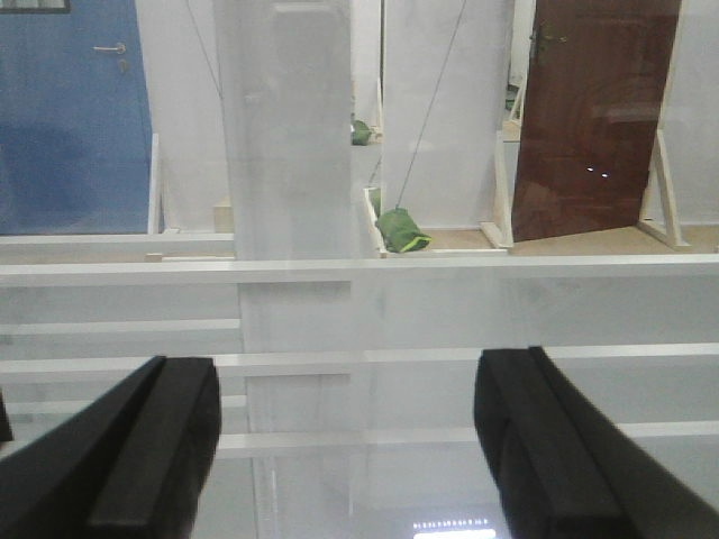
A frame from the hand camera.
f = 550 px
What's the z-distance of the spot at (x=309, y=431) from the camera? 0.420 m
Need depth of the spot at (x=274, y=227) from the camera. 0.377 m
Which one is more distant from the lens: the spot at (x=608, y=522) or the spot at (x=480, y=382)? The spot at (x=480, y=382)
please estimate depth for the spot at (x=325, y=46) 0.340 m
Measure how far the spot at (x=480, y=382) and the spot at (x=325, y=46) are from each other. 0.273 m
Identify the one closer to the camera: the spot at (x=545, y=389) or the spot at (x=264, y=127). The spot at (x=545, y=389)
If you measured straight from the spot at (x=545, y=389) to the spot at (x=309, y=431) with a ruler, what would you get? 0.343 m
